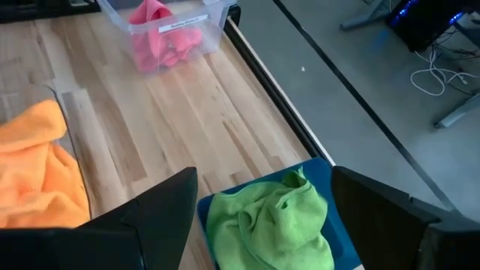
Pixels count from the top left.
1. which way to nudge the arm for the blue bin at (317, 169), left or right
Right
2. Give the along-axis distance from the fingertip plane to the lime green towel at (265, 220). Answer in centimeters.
Approx. 20.7 cm
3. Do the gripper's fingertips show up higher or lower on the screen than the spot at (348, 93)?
Lower
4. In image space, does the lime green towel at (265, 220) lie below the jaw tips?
Yes
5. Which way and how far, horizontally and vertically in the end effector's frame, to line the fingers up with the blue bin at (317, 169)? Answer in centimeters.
12.5 cm to the right; 16.3 cm down
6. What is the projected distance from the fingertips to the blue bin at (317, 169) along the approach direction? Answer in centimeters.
Approx. 30.7 cm
